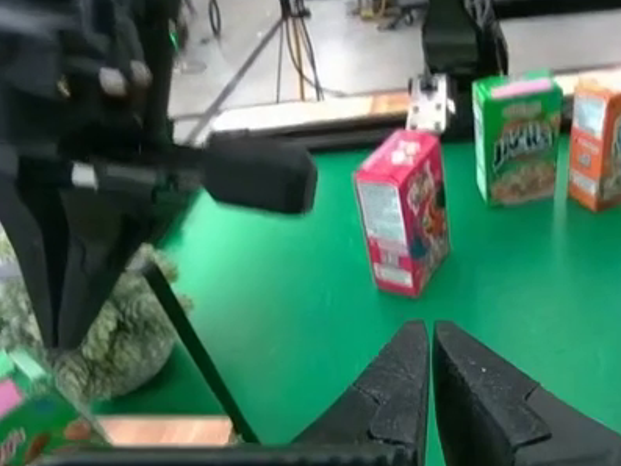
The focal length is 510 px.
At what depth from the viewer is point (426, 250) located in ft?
1.392

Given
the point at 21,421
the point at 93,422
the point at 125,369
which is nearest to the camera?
the point at 21,421

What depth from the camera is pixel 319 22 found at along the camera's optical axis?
4.051m

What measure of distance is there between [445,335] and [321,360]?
32.6cm

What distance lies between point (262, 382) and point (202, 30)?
466.1cm

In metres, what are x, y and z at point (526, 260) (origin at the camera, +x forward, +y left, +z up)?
(0.434, -0.195, -0.024)

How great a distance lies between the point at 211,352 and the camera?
44.6 cm

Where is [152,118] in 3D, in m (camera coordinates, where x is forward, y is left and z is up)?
(0.210, 0.060, 0.045)

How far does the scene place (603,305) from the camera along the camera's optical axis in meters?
0.373

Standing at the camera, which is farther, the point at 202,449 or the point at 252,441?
the point at 252,441

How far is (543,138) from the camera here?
45.6 centimetres

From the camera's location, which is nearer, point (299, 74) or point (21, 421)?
point (21, 421)

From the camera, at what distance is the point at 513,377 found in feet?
0.238

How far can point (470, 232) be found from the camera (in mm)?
482

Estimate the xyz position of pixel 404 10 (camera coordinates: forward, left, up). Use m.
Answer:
(3.564, -0.670, 1.570)

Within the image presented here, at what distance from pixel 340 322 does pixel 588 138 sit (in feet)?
0.910

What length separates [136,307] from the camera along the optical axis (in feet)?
1.226

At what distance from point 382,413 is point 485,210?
47.3cm

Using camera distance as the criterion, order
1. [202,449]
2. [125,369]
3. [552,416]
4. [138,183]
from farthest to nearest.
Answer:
[125,369] > [138,183] > [552,416] > [202,449]

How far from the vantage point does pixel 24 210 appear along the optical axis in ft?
0.673

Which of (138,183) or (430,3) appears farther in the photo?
(430,3)

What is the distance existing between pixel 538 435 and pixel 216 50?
4276 mm

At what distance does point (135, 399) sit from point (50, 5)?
330 millimetres
